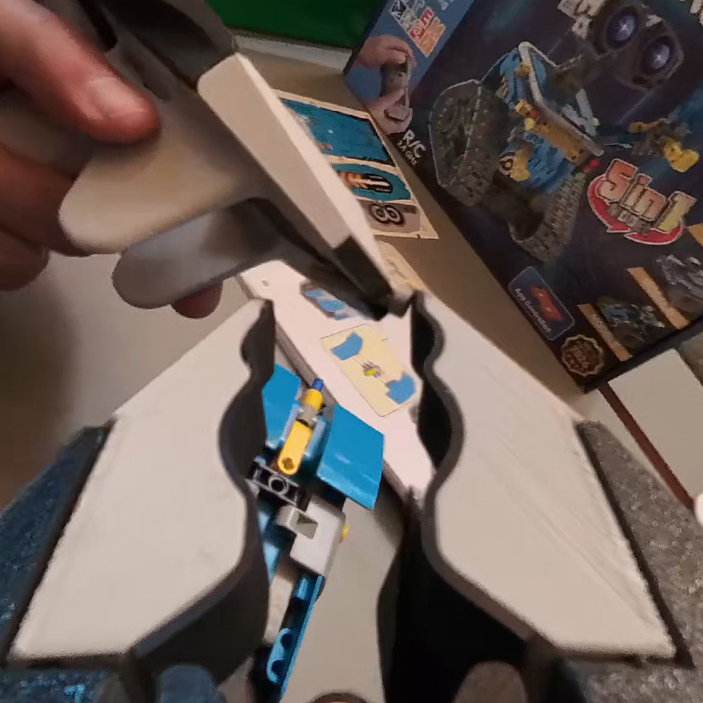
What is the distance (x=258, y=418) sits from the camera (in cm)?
10.8

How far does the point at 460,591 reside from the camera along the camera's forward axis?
0.068 meters

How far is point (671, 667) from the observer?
0.199 feet

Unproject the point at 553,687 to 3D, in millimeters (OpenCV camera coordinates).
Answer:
(21, 36, 63)

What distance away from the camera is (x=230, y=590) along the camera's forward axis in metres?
0.068

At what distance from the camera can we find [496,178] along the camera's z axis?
428mm

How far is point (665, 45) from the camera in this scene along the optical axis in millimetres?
332

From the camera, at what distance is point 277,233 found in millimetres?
165

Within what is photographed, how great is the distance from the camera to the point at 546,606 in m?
0.066

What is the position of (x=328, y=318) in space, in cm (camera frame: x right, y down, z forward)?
(-1.3, -1.8, 32.0)

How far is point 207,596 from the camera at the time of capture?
0.067 meters

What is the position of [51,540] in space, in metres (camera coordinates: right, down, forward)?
(-0.038, 0.024, 0.074)
